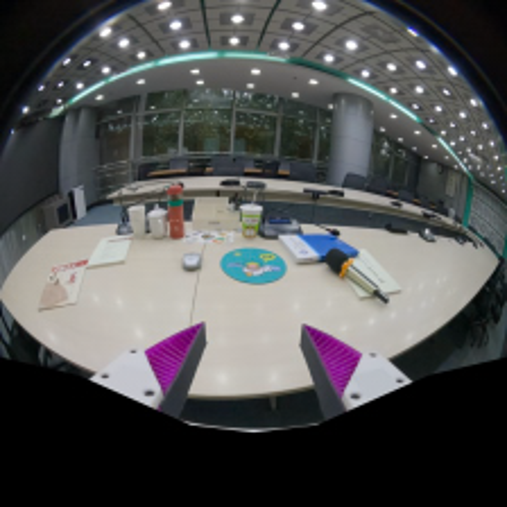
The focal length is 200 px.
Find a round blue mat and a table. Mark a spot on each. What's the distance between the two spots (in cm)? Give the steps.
Round blue mat: at (254, 265), depth ≈ 65.4 cm
Table: at (136, 306), depth ≈ 43.2 cm
Offset across the image ≈ 31.8 cm
Depth offset = 65.4 - 43.2 = 22.2 cm
Distance = sqrt(offset across the image^2 + depth offset^2) = sqrt(31.8^2 + 22.2^2) = 38.8 cm
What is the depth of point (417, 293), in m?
0.542
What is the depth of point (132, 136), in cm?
378.2
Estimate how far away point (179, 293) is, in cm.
50.5
